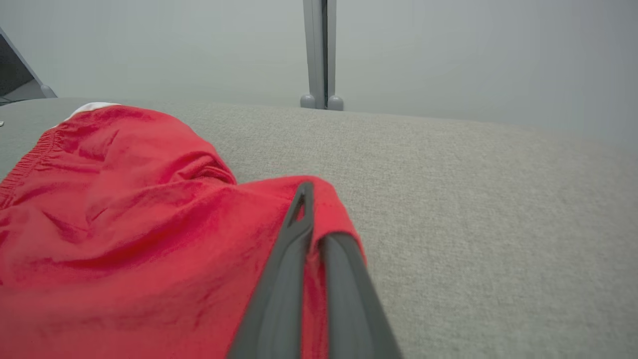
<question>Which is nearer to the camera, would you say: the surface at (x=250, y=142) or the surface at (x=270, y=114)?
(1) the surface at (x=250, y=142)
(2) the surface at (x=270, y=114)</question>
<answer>1</answer>
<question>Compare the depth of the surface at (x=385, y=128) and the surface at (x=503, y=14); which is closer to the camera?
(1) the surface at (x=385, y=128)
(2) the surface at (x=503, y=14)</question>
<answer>1</answer>
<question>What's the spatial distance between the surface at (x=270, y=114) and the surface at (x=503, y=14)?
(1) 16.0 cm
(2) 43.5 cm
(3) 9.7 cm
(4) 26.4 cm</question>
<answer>2</answer>
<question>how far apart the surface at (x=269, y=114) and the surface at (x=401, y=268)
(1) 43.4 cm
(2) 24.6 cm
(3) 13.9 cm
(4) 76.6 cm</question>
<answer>2</answer>
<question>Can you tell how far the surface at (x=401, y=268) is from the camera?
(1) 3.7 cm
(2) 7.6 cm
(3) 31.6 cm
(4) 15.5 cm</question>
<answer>4</answer>
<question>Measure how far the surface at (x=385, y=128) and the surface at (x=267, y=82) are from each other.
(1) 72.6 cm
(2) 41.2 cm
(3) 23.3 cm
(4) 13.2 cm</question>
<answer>2</answer>
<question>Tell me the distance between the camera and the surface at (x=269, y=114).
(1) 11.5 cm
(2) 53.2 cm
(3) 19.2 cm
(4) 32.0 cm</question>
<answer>4</answer>
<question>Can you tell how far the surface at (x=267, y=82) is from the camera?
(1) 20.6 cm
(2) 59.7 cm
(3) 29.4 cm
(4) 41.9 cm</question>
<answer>2</answer>
